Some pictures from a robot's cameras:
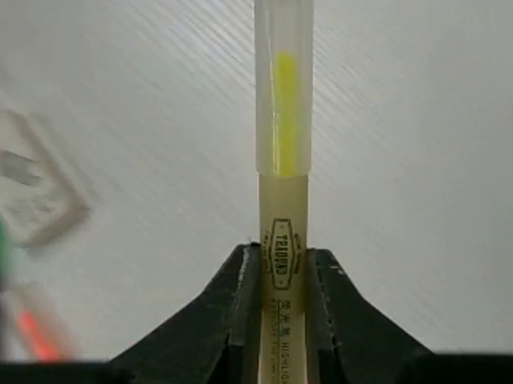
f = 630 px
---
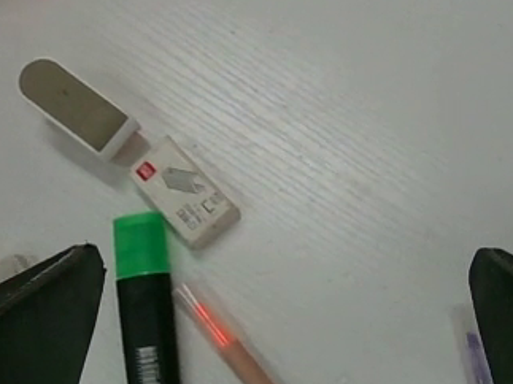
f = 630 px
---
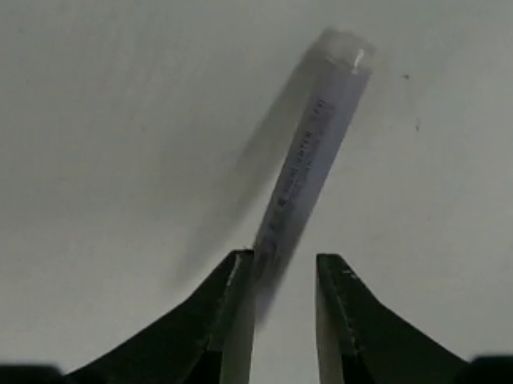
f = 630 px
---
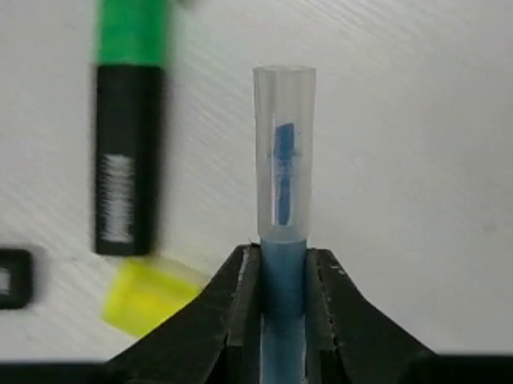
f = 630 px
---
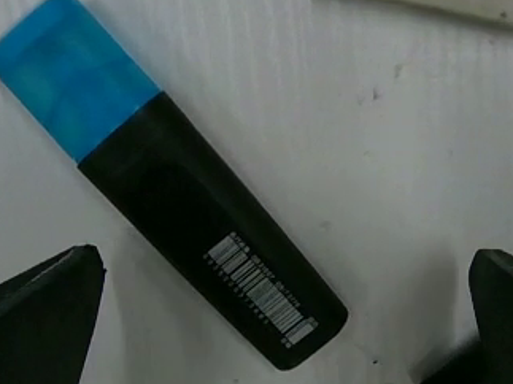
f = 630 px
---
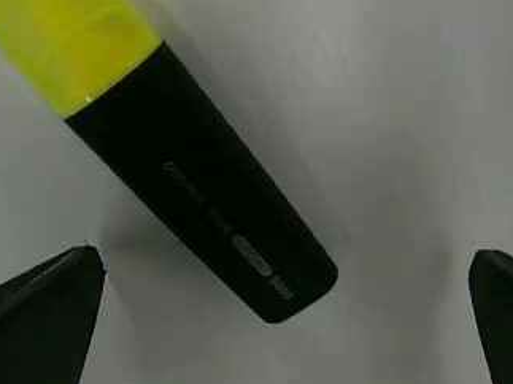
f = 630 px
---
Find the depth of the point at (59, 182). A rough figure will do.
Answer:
15 cm
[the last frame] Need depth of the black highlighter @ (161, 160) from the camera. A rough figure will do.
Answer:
14 cm
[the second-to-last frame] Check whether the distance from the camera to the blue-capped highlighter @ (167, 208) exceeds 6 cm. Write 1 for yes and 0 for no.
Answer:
1
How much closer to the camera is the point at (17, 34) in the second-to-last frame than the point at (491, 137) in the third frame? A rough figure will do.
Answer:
3 cm
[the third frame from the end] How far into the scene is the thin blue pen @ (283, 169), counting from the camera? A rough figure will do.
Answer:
14 cm
